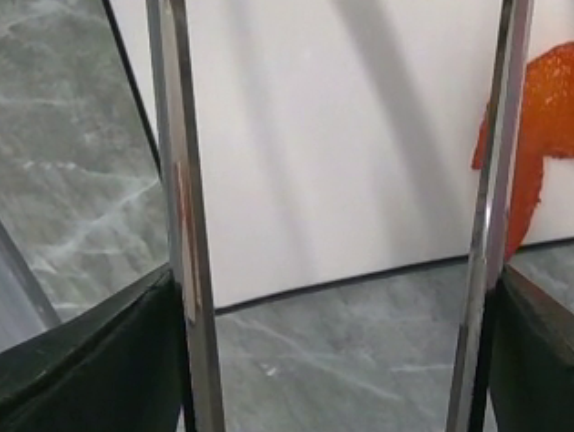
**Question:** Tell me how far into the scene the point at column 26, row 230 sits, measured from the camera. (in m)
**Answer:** That's 0.290 m.

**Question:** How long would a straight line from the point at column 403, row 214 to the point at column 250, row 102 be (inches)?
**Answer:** Close to 2.5 in.

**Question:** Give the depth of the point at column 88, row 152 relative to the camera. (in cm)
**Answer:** 27.1 cm, roughly.

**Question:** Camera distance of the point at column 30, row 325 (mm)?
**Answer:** 308 mm.

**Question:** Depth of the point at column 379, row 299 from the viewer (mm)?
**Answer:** Roughly 272 mm from the viewpoint.

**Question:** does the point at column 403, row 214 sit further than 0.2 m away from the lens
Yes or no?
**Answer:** yes

